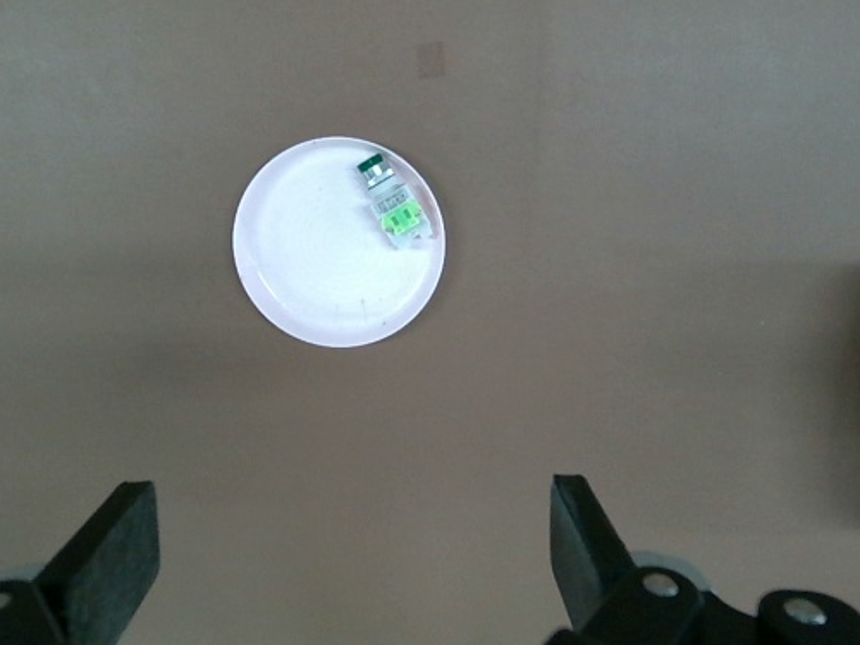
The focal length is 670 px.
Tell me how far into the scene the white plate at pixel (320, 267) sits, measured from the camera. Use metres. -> about 0.598 m
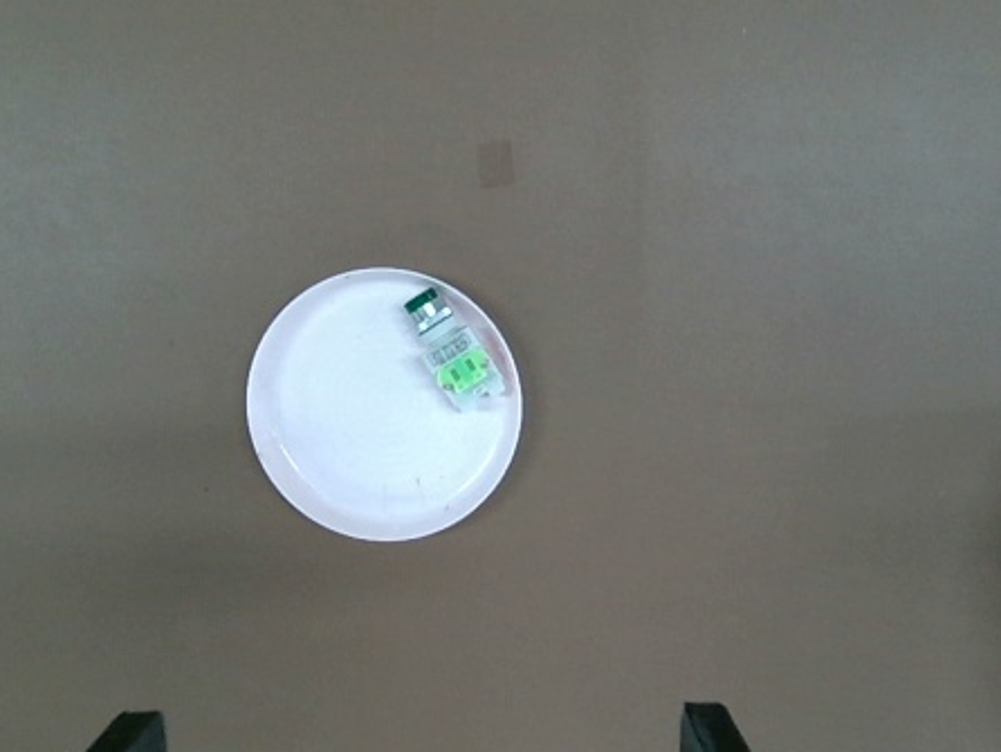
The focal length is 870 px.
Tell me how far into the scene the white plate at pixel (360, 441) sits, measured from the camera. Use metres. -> about 0.601 m
